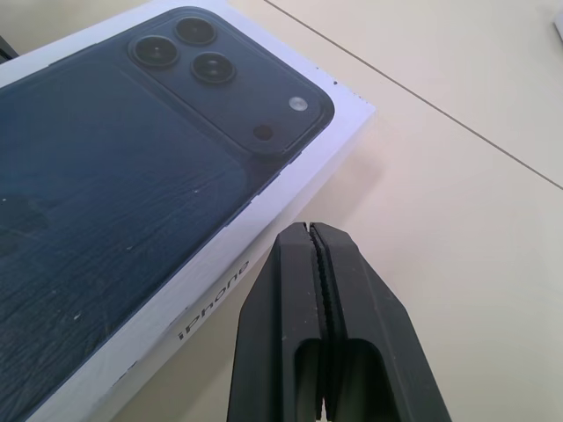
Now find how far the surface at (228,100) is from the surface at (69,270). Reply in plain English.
A string stretched from the surface at (69,270) to the surface at (228,100) would measure 2.9 in.
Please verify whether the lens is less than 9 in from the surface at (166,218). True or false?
true
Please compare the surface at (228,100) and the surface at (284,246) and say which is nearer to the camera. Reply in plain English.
Looking at the surface at (228,100) and the surface at (284,246), the camera sits closer to the surface at (284,246).
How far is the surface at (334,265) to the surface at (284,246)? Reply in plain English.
Straight-line distance, the surface at (334,265) to the surface at (284,246): 0.5 in.
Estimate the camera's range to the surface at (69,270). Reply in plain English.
The surface at (69,270) is at a depth of 3.3 in.
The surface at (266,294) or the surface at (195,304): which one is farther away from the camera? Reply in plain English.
Of the surface at (266,294) and the surface at (195,304), the more distant from the viewpoint is the surface at (195,304).
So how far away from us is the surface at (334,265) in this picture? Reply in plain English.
The z-distance from the camera to the surface at (334,265) is 2.8 in.
